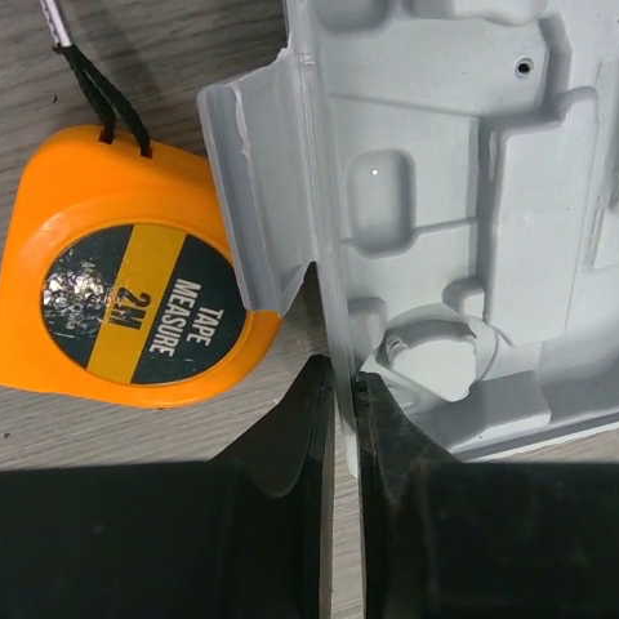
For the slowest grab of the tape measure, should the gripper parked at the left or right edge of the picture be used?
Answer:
right
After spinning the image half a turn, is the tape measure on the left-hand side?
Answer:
no
